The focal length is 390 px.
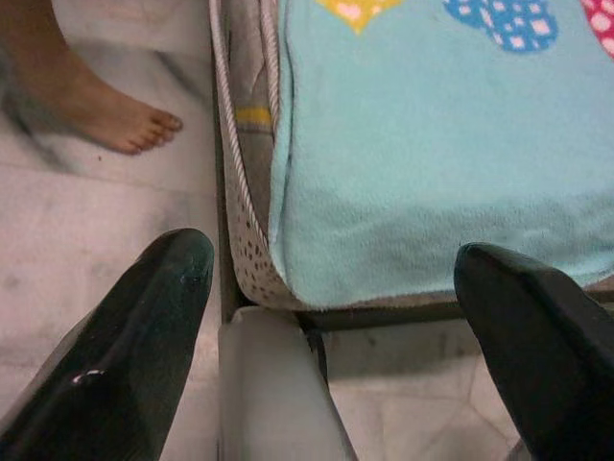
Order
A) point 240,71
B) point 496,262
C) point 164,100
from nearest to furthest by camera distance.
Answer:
point 496,262 < point 240,71 < point 164,100

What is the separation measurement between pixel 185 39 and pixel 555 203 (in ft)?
2.63

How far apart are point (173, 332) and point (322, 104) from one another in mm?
201

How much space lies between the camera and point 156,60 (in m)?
0.78

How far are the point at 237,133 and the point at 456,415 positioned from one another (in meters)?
0.58

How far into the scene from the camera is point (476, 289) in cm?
9.2

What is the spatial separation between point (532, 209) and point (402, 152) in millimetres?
98

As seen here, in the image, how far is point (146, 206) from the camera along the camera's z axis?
652 millimetres

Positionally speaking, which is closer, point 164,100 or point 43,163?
point 43,163

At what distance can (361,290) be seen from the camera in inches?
10.04

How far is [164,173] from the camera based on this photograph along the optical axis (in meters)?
0.68

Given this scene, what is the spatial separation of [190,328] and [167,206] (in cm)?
61.8

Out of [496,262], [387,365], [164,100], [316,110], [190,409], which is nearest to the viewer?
[496,262]

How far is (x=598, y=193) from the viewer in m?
0.27

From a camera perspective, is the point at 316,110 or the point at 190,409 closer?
the point at 316,110

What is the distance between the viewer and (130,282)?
0.233ft

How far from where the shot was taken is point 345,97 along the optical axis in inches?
10.04

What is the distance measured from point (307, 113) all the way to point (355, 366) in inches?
19.35

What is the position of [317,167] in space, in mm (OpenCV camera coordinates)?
(4, -36, 226)

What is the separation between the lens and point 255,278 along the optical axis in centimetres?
30.8

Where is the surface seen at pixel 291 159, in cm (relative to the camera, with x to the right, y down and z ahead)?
(-1.1, -4.0, 22.8)

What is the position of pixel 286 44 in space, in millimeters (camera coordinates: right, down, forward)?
(-16, -126, 265)
